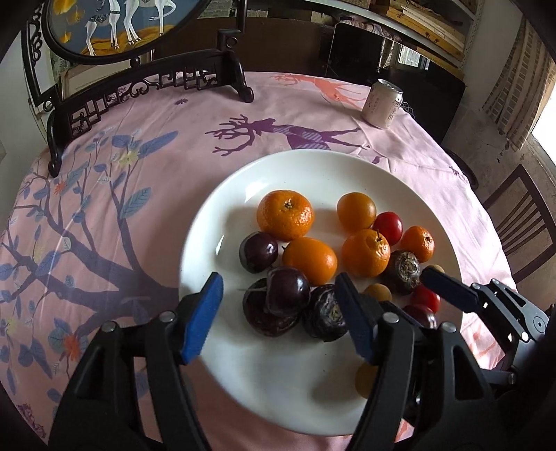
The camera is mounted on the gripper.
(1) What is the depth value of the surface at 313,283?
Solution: 14.4 cm
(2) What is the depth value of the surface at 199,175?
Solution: 21.2 cm
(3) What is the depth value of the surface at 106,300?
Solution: 13.0 cm
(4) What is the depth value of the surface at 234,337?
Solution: 12.7 cm
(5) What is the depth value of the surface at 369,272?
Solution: 15.2 cm
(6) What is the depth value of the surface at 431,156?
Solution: 31.9 cm
